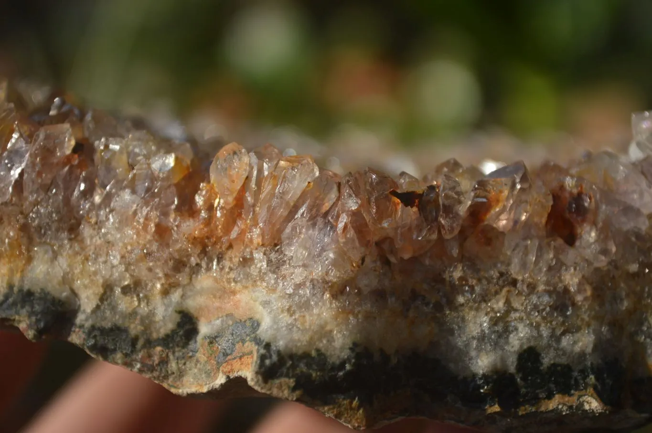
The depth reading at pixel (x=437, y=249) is 12.0 cm.
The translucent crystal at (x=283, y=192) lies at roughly 11.8 cm from the camera.
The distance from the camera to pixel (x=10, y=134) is 12.5 cm.
